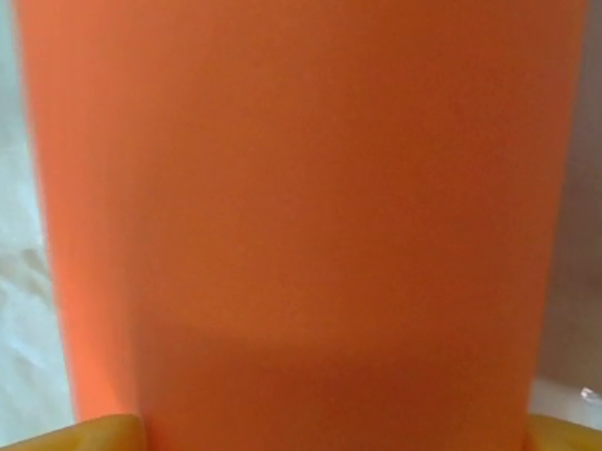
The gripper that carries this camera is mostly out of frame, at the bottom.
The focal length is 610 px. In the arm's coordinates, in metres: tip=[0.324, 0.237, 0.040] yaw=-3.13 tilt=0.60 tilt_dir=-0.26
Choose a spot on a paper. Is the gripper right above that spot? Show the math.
Paper: at (291, 146)
Going straight down, the gripper lands at: (326, 443)
Error right in the picture ≈ 0.002 m
Error up in the picture ≈ 0.048 m
Picture right, in the arm's axes = (cos(yaw), sin(yaw)) = (cos(-3.13), sin(-3.13)) = (-1.000, -0.012)
Picture up, in the arm's axes = (-sin(yaw), cos(yaw)) = (0.012, -1.000)
Move = error right × picture right + error up × picture up = 0.002 × (-1.000, -0.012) + 0.048 × (0.012, -1.000) = (-0.001, -0.048) m
Goal = tip + move = (0.324, 0.237) + (-0.001, -0.048) = (0.323, 0.189) m
Distance to move = √((-0.001)² + (-0.048)²) = 0.048 m
Lined up (within 0.02 m)? 0.048 ≥ 0.02, so no
